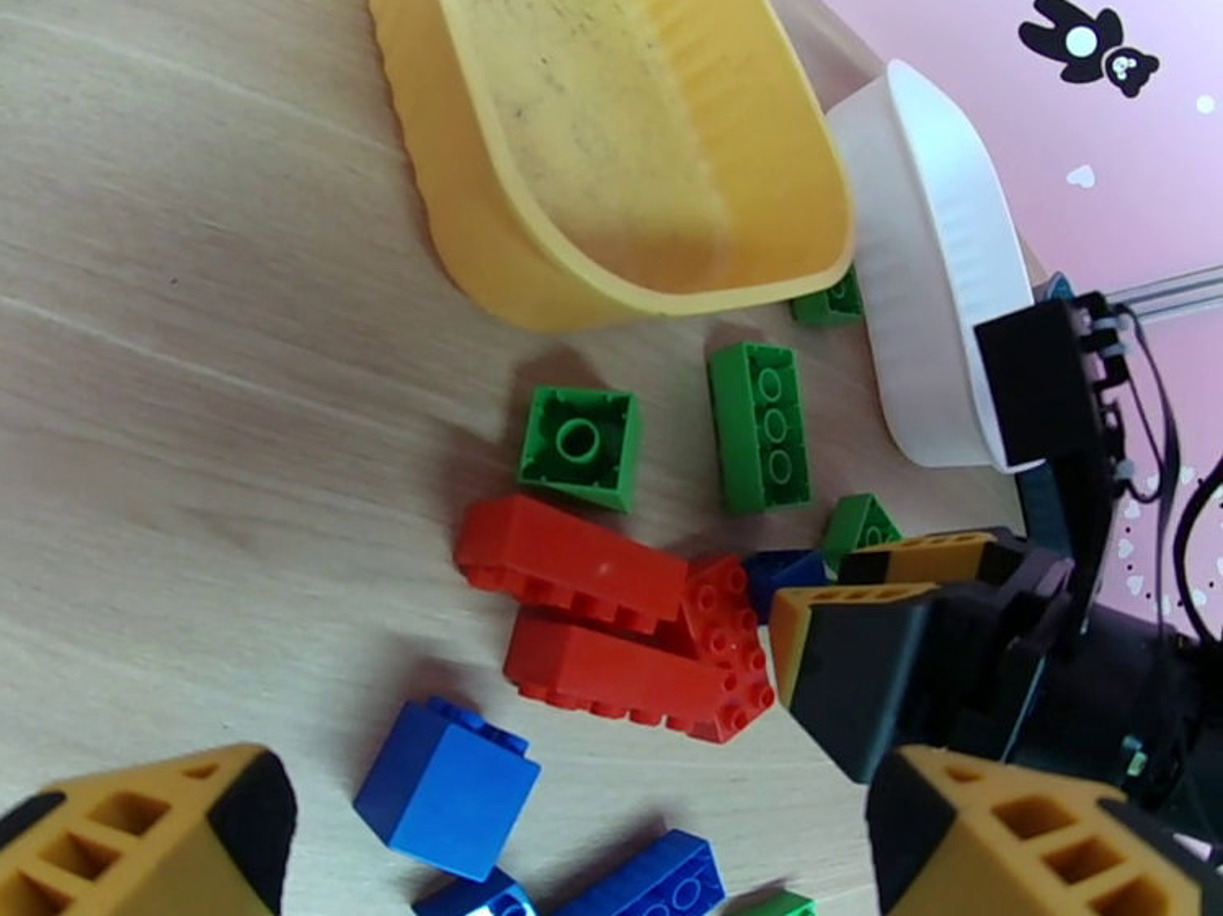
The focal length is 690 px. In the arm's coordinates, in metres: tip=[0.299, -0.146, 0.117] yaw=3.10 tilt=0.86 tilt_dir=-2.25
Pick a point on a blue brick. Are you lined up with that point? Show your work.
Blue brick: pixel (449, 781)
Where the gripper would land if it went straight down: (359, 688)
Gap right in the picture ≈ 0.014 m
Gap up in the picture ≈ -0.020 m
Picture right, in the arm's axes = (cos(yaw), sin(yaw)) = (cos(3.10), sin(3.10)) = (-0.999, 0.042)
Picture up, in the arm's axes = (-sin(yaw), cos(yaw)) = (-0.042, -0.999)
Move = gap right * picture right + gap up * picture up = 0.014 * (-0.999, 0.042) + (-0.020) * (-0.042, -0.999) = (-0.013, 0.021) m
Goal = tip + move = (0.299, -0.146) + (-0.013, 0.021) = (0.286, -0.125) m
Length of the move = sqrt((-0.013)^2 + 0.021^2) = 0.025 m
Lined up (within 0.02 m)? 0.025 >= 0.02, so no
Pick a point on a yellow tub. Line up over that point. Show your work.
Yellow tub: pixel (621, 147)
Where the gripper would land if it went straight down: (359, 688)
Gap right in the picture ≈ 0.089 m
Gap up in the picture ≈ 0.200 m
Picture right, in the arm's axes = (cos(yaw), sin(yaw)) = (cos(3.10), sin(3.10)) = (-0.999, 0.042)
Picture up, in the arm's axes = (-sin(yaw), cos(yaw)) = (-0.042, -0.999)
Move = gap right * picture right + gap up * picture up = 0.089 * (-0.999, 0.042) + 0.200 * (-0.042, -0.999) = (-0.097, -0.196) m
Goal = tip + move = (0.299, -0.146) + (-0.097, -0.196) = (0.202, -0.342) m
Length of the move = sqrt((-0.097)^2 + (-0.196)^2) = 0.219 m
Lined up before the move (within 0.02 m)? 0.219 >= 0.02, so no
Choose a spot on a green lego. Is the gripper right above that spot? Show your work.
Green lego: pixel (753, 377)
Where the gripper would land if it went straight down: (359, 688)
Gap right in the picture ≈ 0.141 m
Gap up in the picture ≈ 0.108 m
Picture right, in the arm's axes = (cos(yaw), sin(yaw)) = (cos(3.10), sin(3.10)) = (-0.999, 0.042)
Picture up, in the arm's axes = (-sin(yaw), cos(yaw)) = (-0.042, -0.999)
Move = gap right * picture right + gap up * picture up = 0.141 * (-0.999, 0.042) + 0.108 * (-0.042, -0.999) = (-0.145, -0.102) m
Goal = tip + move = (0.299, -0.146) + (-0.145, -0.102) = (0.154, -0.248) m
Length of the move = sqrt((-0.145)^2 + (-0.102)^2) = 0.177 m
Lined up (within 0.02 m)? 0.177 >= 0.02, so no
